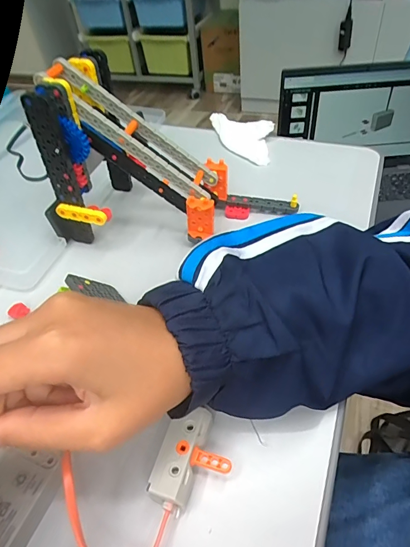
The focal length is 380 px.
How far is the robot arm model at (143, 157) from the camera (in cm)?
34.5
